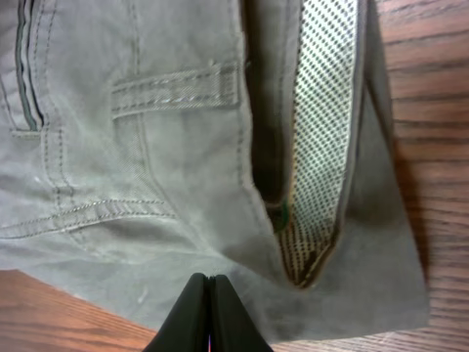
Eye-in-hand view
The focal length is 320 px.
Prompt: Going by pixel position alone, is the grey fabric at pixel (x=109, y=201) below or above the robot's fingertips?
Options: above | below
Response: above

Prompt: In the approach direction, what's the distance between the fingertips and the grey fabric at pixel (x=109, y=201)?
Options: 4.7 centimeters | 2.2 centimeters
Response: 4.7 centimeters

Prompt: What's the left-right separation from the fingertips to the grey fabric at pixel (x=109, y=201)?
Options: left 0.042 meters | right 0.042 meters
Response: left 0.042 meters

